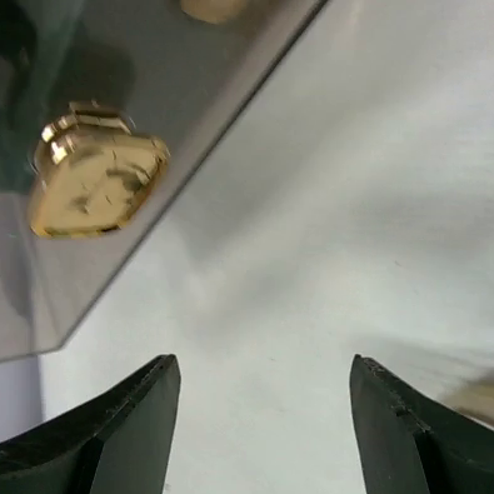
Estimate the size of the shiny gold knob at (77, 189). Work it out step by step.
Physical size ≈ 3.5 cm
Endpoints: (47, 236), (125, 118)
Size in pixels = √((125 - 47)² + (236 - 118)²) = 141 px
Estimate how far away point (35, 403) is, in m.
0.61
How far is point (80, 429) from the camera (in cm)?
8.8
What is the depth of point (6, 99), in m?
0.21
